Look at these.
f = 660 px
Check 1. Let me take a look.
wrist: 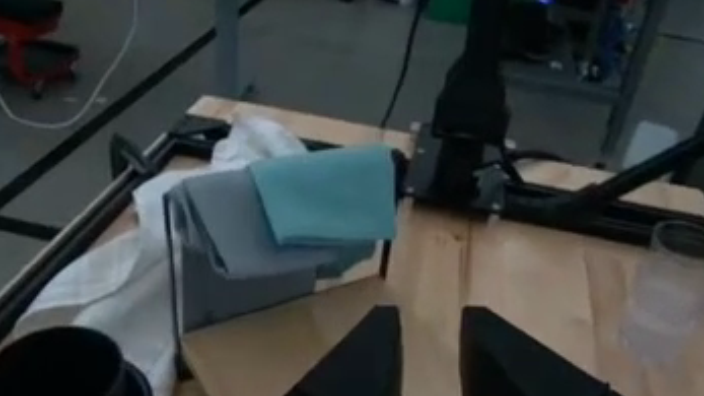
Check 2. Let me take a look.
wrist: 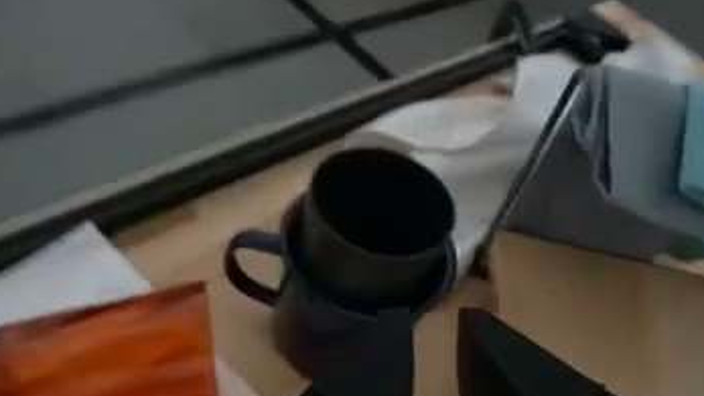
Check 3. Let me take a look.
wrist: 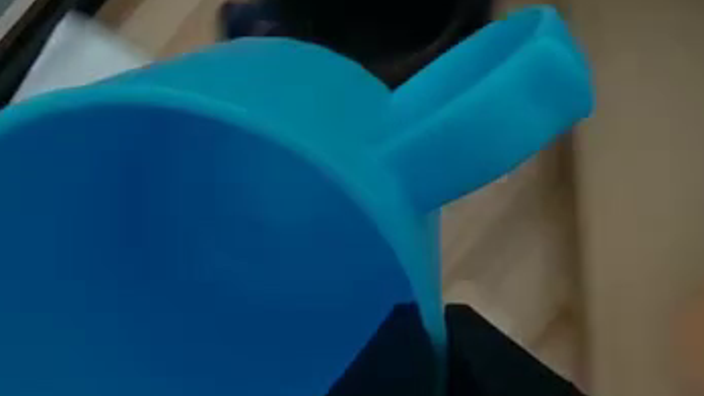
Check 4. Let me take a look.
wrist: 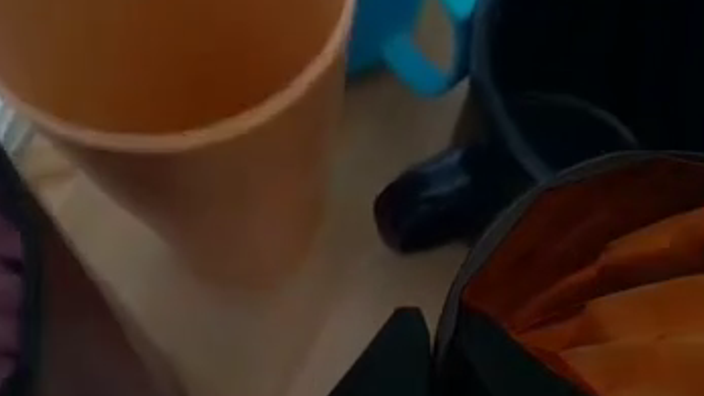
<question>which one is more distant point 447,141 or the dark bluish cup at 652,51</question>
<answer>Point 447,141, it's more distant.</answer>
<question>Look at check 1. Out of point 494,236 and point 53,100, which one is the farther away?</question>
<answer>The farther one is point 53,100.</answer>
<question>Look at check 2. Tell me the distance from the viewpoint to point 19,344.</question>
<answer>About 0.30 metres from the camera.</answer>
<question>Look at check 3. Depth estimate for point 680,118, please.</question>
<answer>Around 0.33 metres.</answer>
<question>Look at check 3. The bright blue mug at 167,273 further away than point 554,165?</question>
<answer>No</answer>
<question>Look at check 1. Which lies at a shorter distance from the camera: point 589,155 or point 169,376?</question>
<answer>Should be point 169,376.</answer>
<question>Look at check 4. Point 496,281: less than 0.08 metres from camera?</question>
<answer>No</answer>
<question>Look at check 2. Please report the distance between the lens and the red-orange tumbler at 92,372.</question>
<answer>Roughly 0.30 metres from the viewpoint.</answer>
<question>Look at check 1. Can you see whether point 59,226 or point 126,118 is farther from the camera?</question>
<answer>Point 126,118 is deeper.</answer>
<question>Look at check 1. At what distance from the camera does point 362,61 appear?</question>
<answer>Somewhere near 4.02 metres.</answer>
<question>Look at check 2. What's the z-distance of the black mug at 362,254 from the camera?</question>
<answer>The depth is 0.32 metres.</answer>
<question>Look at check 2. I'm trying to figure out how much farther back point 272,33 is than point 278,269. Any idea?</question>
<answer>By about 1.94 metres.</answer>
